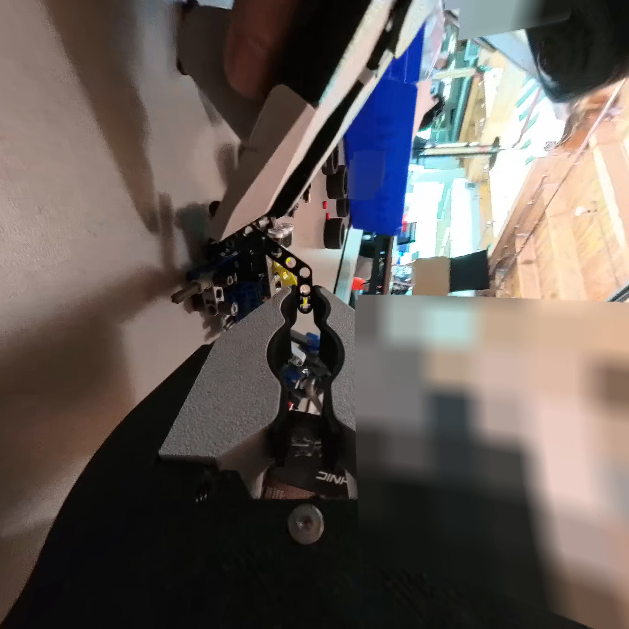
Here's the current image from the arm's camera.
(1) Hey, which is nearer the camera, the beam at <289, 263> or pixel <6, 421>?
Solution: pixel <6, 421>
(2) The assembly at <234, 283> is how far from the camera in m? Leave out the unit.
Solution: 0.163
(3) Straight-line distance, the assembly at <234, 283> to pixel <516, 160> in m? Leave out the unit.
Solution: 6.314
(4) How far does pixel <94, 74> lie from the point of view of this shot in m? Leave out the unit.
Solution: 0.099
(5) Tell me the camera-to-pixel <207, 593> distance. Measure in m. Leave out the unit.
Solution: 0.042
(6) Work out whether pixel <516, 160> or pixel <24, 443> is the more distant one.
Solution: pixel <516, 160>
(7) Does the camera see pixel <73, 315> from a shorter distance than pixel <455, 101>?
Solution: Yep
